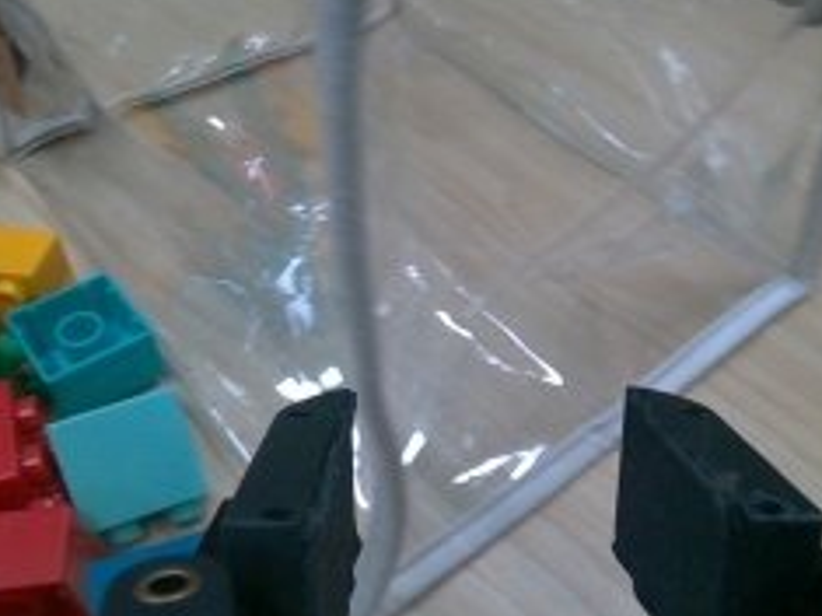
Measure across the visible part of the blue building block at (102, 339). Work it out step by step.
Physical size: about 3.1 cm
Edges: (33, 368), (146, 321)
Apparent size = sqrt((146 - 33)^2 + (368 - 321)^2) = 122 px
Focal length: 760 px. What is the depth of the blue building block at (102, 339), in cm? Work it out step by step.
Distance from the camera = focal length * physical size / apparent size = 760 * 3.1 / 122 = 19.3 cm
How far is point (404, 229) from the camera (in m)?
0.283
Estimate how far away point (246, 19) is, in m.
0.375
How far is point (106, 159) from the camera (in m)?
0.299
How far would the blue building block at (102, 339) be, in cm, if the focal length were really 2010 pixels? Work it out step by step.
Distance from the camera = focal length * physical size / apparent size = 2010 * 3.1 / 122 = 51.1 cm
